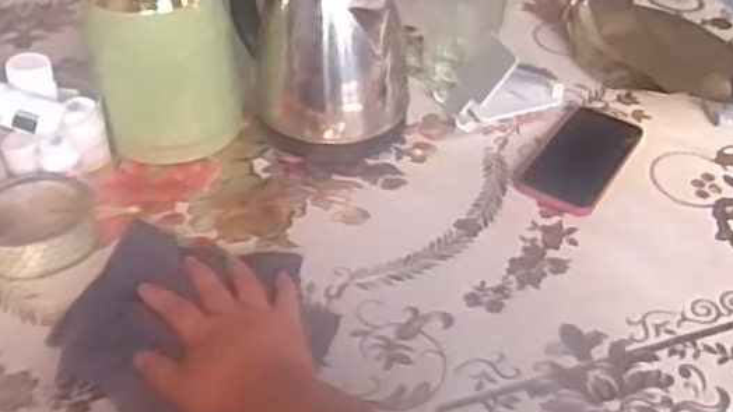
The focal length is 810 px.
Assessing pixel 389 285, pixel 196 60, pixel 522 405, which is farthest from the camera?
pixel 196 60

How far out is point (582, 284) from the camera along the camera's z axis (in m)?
0.701

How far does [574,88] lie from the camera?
932 mm

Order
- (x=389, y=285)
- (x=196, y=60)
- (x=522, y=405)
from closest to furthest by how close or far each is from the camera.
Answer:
(x=522, y=405), (x=389, y=285), (x=196, y=60)

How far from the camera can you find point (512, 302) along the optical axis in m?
0.685

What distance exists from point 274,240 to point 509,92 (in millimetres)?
328

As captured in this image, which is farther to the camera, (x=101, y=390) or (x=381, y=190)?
(x=381, y=190)

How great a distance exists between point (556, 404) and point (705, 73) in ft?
1.386

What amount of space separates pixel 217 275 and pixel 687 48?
0.557 m

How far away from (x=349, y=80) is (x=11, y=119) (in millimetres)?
295

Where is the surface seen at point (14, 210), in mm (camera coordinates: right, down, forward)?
(-295, 2, 727)

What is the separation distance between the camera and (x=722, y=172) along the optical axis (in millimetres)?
818

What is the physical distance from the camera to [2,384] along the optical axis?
62.5 centimetres

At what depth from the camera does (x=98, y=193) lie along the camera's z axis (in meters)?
0.768

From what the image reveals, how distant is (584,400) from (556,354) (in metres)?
0.048

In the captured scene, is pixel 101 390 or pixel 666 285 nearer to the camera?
pixel 101 390

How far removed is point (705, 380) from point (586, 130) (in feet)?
1.044

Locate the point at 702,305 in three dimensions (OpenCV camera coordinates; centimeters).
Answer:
(29.3, 8.6, 68.9)

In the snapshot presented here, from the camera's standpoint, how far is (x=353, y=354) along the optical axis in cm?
64.3

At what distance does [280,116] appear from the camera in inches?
32.23

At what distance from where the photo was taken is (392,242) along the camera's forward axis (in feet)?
2.402

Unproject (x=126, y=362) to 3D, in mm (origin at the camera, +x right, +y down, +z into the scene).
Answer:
(-171, 112, 622)

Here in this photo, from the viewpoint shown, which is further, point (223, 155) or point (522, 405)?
point (223, 155)
